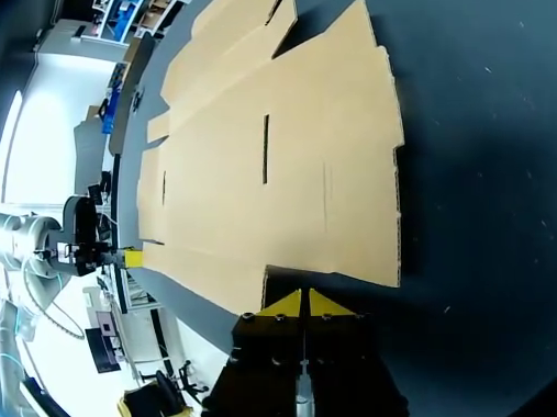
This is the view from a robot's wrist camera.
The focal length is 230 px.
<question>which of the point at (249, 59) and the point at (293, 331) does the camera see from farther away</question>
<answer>The point at (249, 59)</answer>
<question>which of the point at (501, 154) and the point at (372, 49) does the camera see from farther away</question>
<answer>The point at (372, 49)</answer>
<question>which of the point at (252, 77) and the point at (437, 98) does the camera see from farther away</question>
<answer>The point at (252, 77)</answer>
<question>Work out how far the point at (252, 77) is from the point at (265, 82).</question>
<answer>2.1 cm</answer>
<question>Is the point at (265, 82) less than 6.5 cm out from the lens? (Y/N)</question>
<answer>N</answer>
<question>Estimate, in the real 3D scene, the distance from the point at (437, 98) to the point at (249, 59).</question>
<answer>14.6 cm</answer>
